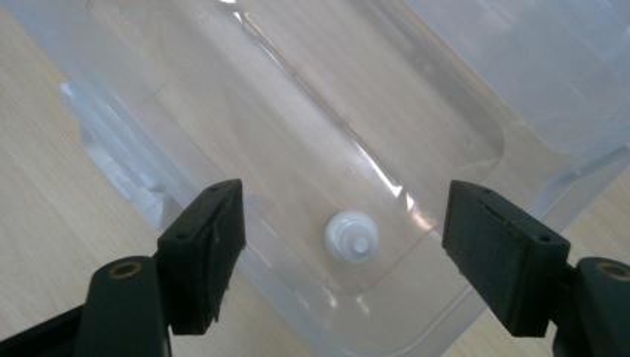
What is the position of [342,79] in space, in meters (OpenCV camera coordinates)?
(0.021, -0.075, 0.245)

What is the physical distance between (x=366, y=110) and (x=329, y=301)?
0.14 metres

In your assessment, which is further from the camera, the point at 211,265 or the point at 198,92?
the point at 198,92

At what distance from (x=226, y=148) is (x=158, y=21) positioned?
11.3cm

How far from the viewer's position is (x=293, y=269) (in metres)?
0.23

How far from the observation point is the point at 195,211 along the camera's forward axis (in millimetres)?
80

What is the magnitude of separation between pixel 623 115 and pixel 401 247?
199mm

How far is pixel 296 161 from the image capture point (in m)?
0.24

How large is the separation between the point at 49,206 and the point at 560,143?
1.258ft

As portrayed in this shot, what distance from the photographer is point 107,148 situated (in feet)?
0.46

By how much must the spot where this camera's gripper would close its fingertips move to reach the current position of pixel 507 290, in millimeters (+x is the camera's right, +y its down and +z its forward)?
(36, 19, -39)

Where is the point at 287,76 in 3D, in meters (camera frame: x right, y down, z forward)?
(-0.020, -0.077, 0.245)

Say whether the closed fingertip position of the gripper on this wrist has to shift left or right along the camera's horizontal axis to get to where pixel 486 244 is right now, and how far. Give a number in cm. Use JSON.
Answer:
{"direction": "right", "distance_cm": 3.5}

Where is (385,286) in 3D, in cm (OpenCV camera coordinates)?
(5.1, 7.8, 23.3)

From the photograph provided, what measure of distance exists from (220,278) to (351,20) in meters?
0.23

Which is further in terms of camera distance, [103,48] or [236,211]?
[103,48]

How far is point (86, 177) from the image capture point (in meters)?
0.24

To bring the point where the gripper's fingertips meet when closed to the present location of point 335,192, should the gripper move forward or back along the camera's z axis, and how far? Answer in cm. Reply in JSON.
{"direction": "forward", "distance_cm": 12.5}

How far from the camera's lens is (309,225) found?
236mm

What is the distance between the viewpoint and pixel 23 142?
239 millimetres

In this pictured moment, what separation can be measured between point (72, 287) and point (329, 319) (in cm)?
18.5

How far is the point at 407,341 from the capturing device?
0.756ft

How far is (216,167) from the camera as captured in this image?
0.782 feet

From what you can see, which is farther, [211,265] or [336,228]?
[336,228]

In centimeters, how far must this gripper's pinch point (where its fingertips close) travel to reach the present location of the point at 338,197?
12.6
